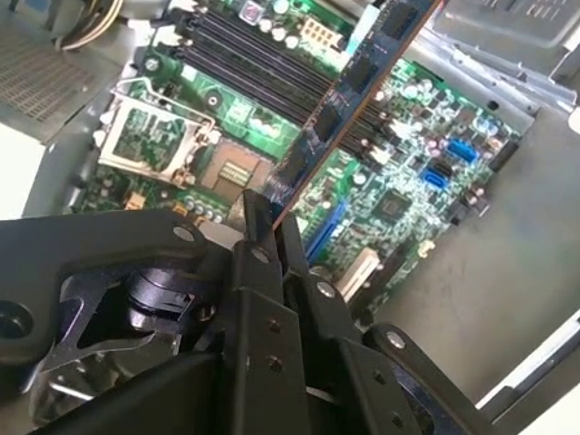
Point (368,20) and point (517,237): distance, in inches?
6.3 inches
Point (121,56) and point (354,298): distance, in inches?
9.6 inches
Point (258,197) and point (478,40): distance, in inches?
7.0 inches
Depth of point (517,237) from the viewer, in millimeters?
329 millimeters
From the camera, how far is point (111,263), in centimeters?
9.0 centimeters
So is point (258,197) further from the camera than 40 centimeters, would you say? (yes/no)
no
